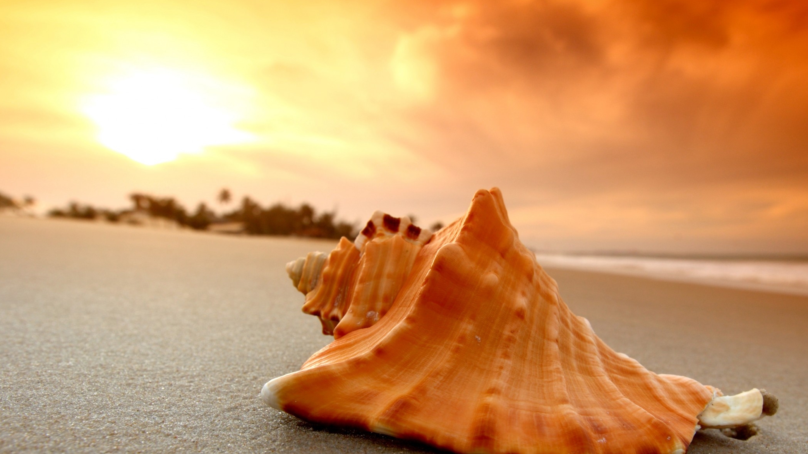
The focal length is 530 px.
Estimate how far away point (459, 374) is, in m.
0.128
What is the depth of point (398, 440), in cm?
12.3
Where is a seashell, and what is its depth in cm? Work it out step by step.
Position in the image: (483, 355)
Edges: (293, 280), (745, 430)
Size in pixels = sqrt((745 - 293)^2 + (430 - 280)^2) = 476 px
Real size ≈ 12.0 cm
Depth = focal length * real size / size in pixels = 530 * 12.0 / 476 = 13.4 cm
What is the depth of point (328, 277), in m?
0.162
